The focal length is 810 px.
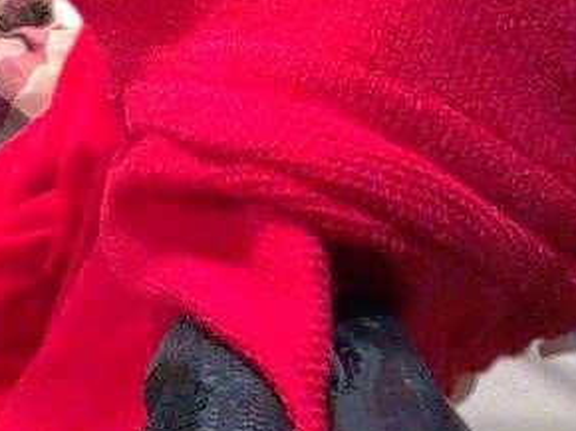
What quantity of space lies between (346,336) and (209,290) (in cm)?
1.4

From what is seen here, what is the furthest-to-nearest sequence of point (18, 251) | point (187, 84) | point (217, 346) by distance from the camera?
point (18, 251), point (187, 84), point (217, 346)

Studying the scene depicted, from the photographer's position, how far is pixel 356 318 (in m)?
0.078

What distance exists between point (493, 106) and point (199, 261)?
34 mm

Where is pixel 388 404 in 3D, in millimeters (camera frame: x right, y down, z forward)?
(8, 16, 66)

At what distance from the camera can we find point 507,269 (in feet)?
0.277

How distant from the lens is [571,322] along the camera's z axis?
92mm

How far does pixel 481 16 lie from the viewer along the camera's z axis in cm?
8.3

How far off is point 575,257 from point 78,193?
18.3 cm

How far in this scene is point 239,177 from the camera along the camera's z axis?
0.080 metres

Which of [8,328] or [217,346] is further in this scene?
[8,328]

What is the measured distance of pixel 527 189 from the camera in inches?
3.30

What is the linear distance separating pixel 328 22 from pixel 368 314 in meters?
0.031

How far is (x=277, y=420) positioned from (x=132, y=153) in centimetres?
4.1

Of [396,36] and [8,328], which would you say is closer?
[396,36]

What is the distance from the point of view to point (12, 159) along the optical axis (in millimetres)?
291

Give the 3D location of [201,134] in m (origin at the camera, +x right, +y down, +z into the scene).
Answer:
(-0.009, -0.008, 0.084)

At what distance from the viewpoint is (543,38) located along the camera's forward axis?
8.4 centimetres

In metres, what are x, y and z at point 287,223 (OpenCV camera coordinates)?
(0.000, 0.001, 0.078)

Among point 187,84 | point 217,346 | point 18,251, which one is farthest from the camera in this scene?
point 18,251

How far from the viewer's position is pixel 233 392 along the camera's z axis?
0.214 ft

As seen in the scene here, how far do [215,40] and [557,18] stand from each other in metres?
0.037

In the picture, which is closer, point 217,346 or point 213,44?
point 217,346
